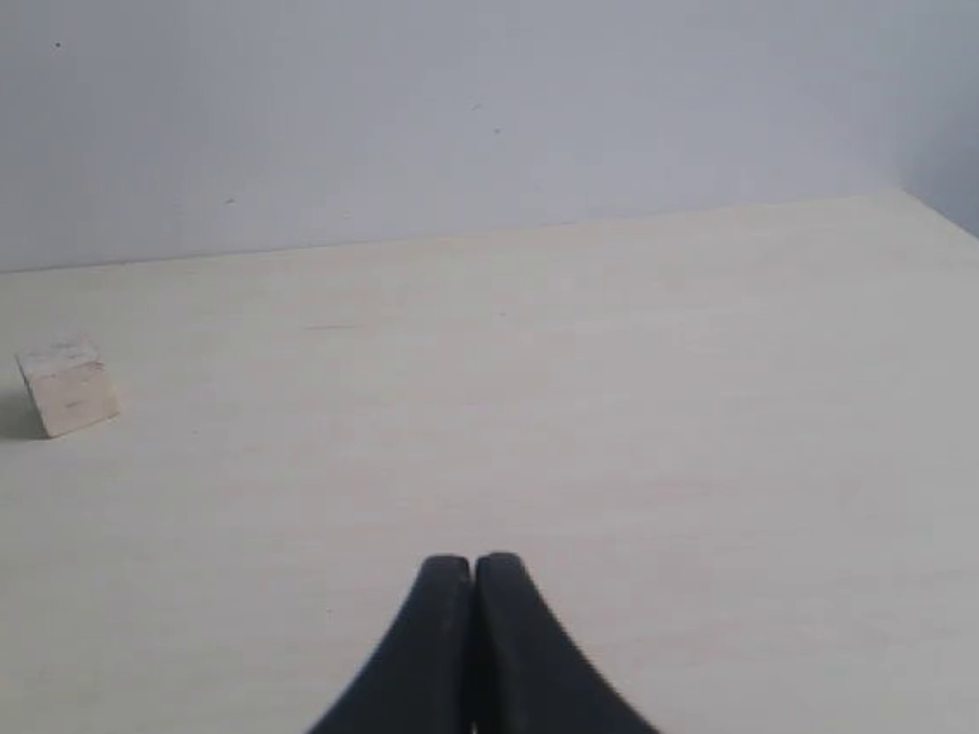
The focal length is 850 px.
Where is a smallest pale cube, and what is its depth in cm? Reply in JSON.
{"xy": [68, 379], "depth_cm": 47.3}
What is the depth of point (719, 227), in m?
0.687
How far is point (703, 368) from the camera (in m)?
0.510
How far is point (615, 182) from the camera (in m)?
0.690
